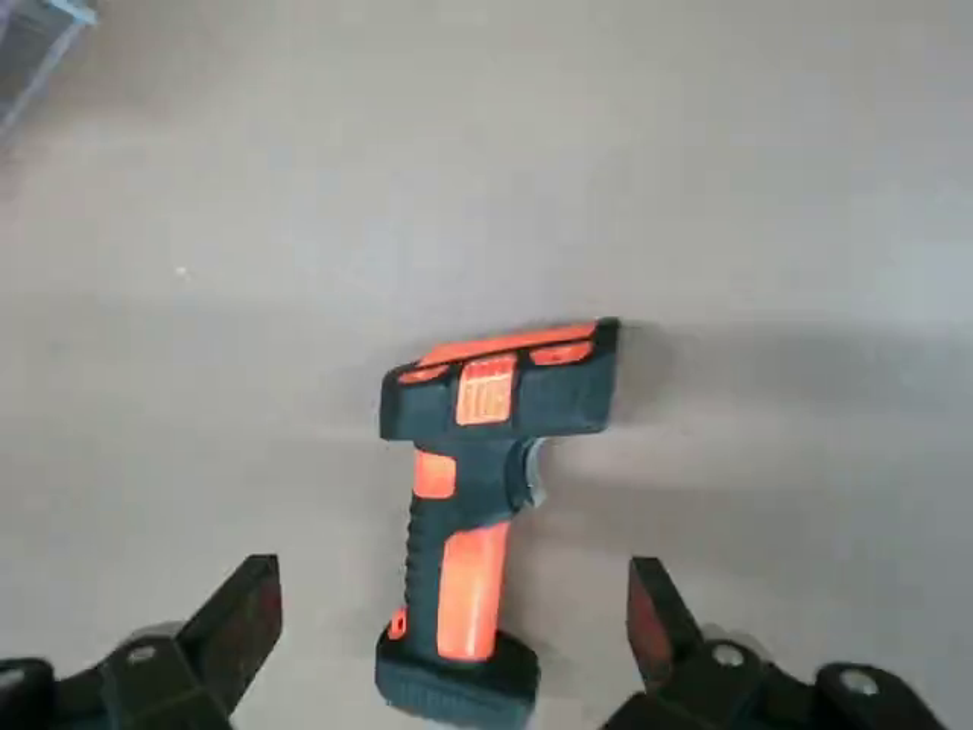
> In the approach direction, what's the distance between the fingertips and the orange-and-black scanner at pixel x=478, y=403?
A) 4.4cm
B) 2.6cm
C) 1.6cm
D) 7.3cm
D
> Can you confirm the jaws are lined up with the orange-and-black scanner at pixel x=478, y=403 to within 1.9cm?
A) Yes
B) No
B
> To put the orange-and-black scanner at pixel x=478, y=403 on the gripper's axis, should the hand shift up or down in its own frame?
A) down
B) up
B
